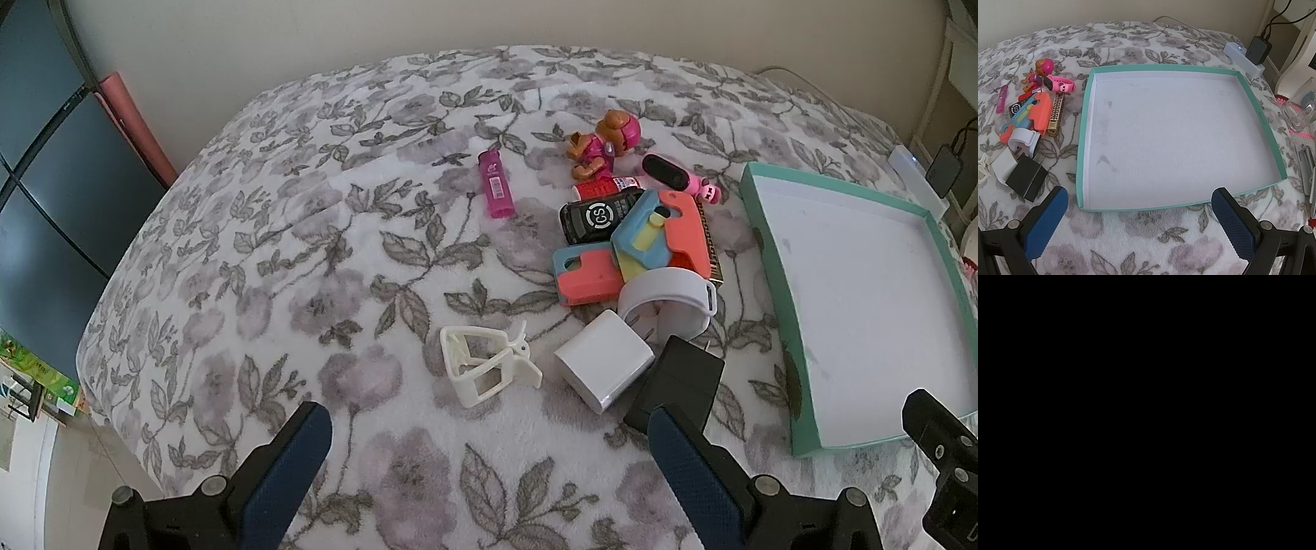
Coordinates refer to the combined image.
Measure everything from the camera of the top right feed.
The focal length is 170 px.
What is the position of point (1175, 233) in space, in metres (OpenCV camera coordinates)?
(0.035, 0.116, 0.186)

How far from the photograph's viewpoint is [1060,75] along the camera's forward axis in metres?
0.311

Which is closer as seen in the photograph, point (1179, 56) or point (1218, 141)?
point (1218, 141)

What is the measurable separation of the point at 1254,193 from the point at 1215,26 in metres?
0.541

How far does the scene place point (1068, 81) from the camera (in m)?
0.291

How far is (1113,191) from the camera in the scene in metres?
0.207

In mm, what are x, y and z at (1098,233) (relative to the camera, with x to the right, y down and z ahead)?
(-57, 116, 180)

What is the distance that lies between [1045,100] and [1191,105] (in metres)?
0.237

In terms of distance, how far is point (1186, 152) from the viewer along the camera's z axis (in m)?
0.239

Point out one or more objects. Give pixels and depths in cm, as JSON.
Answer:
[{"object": "plugged-in charger", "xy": [1259, 49], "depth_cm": 30.2}]

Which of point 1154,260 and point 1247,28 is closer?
point 1154,260

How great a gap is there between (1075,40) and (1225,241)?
0.529 metres

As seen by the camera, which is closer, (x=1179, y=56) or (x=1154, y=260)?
(x=1154, y=260)

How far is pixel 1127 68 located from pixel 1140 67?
23 mm

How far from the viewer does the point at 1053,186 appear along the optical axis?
204 mm

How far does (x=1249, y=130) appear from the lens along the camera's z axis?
268 mm

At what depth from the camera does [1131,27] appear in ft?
1.398

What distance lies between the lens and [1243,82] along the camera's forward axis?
0.299 m
